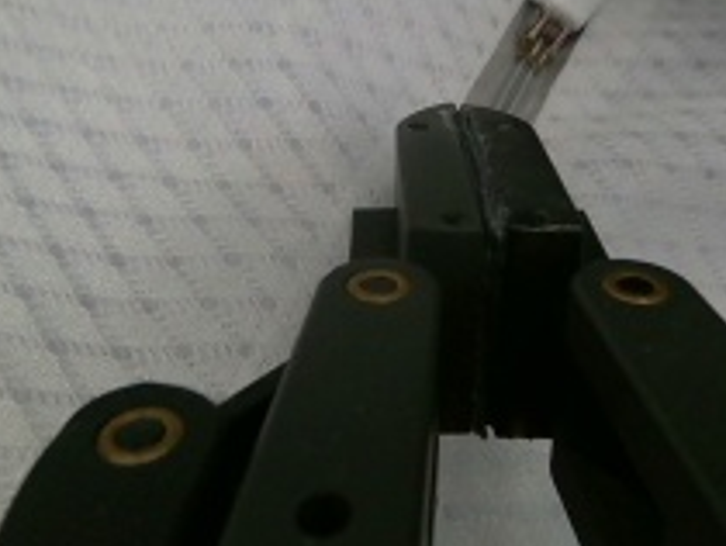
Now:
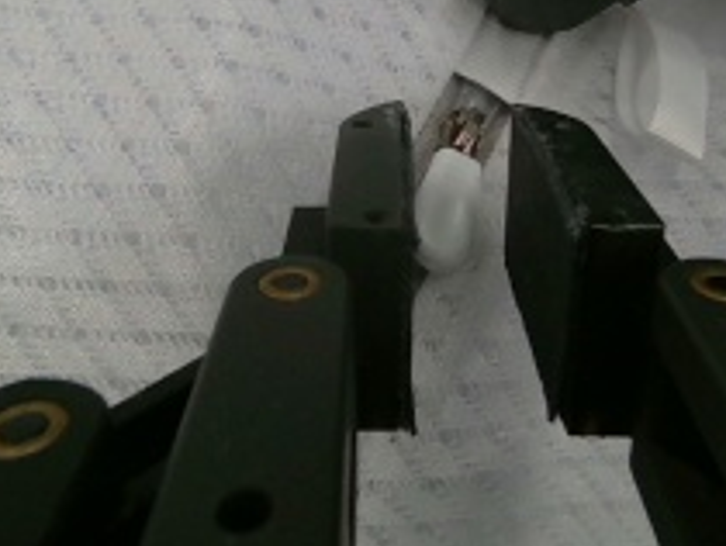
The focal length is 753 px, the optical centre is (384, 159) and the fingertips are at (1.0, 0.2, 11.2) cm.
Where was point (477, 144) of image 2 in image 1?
[547, 56]
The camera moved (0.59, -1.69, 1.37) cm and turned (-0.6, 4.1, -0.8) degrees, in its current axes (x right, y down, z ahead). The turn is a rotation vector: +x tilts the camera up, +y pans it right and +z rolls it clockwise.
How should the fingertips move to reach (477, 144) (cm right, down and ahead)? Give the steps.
In image 1: (547, 56)
Lens distortion: small
Without the rotation = (547, 56) rotated by (0.6, -4.1, 0.8) degrees = (493, 51)
Disparity in y = 51 - 144 = -93 px
Pixels from centre = 51 - 159 = -108 px
Depth = (focal length * move down - pixels from centre * move ahead) / disparity = (753 * (-1.69) - (-108) * 1.37) / (-93) = (-1272.57 - (-147.96)) / (-93) = -1124.61 / (-93) = 12.1 cm
Right of the camera = (x - centre x) * depth / focal length = (477 - 384) * 12.1 / 753 = 1.5 cm
Down from the camera = (y - centre y) * depth / focal length = (144 - 159) * 12.1 / 753 = -0.2 cm
From the fingertips = (right, down, depth) - fingertips = (1.5, -0.2, 12.1) - (1.0, 0.2, 11.2) = (0.5, -0.4, 0.9) cm
Would the fingertips close on that exact spot? maybe
